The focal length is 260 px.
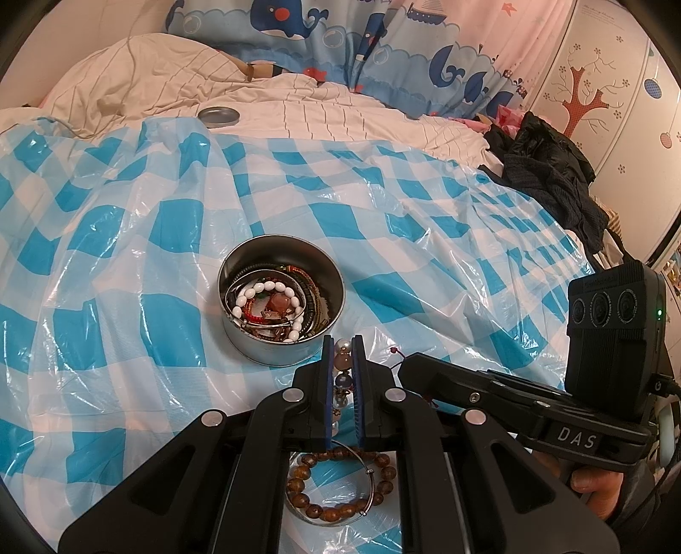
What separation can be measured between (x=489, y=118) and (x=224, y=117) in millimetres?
1312

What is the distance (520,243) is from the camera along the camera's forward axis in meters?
0.45

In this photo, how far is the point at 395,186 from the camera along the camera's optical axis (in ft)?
1.43

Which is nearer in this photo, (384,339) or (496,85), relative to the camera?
(384,339)

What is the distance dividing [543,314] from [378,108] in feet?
2.62

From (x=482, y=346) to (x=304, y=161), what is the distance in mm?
392

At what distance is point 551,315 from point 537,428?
13.60 inches

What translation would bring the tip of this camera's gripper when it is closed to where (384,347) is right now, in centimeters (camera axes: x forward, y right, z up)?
(9.0, 4.0, -2.6)

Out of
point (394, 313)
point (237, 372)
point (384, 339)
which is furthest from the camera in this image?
point (394, 313)

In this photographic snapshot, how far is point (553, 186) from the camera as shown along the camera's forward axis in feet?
2.03

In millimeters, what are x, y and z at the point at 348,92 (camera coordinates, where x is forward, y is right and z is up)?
(780, 36, 667)

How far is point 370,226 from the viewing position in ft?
1.03

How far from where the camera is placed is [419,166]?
500mm

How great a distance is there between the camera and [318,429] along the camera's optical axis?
6.8 centimetres

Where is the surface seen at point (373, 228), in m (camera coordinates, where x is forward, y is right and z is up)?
(0.316, 0.042, 0.060)

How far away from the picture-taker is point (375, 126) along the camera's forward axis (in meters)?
0.64

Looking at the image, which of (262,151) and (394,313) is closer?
(394,313)

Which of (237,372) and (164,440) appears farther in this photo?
(237,372)

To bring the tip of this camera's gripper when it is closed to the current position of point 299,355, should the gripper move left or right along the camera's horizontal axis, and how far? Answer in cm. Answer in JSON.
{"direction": "left", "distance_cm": 2.9}

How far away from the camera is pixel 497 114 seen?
103.6 cm

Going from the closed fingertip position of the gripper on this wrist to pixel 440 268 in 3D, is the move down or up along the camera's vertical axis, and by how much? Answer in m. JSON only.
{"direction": "up", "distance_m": 0.045}

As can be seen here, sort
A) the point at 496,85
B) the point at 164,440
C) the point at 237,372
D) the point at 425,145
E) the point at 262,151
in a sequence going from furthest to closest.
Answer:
the point at 496,85 → the point at 425,145 → the point at 262,151 → the point at 237,372 → the point at 164,440

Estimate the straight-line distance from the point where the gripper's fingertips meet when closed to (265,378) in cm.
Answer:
9.2

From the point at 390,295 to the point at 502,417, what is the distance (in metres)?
0.17

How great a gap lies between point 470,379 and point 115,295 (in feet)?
0.78

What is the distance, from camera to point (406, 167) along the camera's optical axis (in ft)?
1.59

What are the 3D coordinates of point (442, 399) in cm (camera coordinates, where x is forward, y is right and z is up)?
(10.9, 5.0, -5.9)
